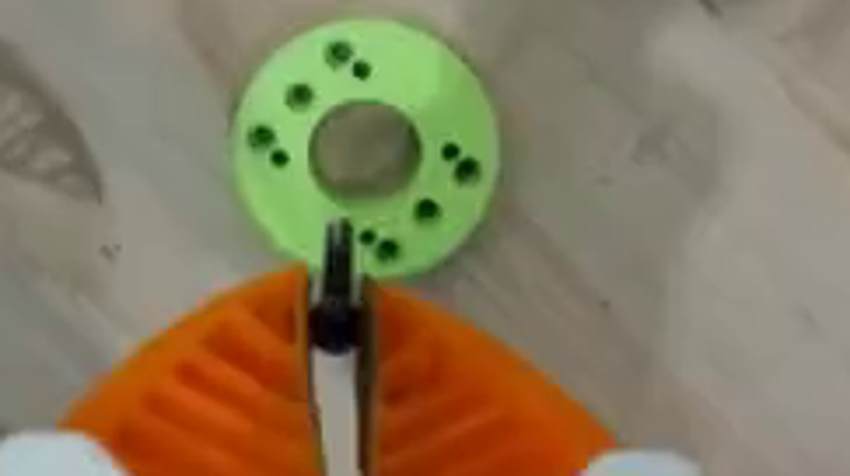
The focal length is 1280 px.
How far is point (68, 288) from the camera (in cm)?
45.9
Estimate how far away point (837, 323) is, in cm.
44.7
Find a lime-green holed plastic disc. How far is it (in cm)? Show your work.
Location: (362, 145)
Endpoints: (235, 122), (497, 165)
Size in pixels = √((497 - 235)² + (165 - 122)²) = 266 px
Actual size ≈ 8.9 cm
Depth = focal length · actual size / size in pixels = 1280 · 8.9 / 266 = 42.8 cm
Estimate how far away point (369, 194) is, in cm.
43.9
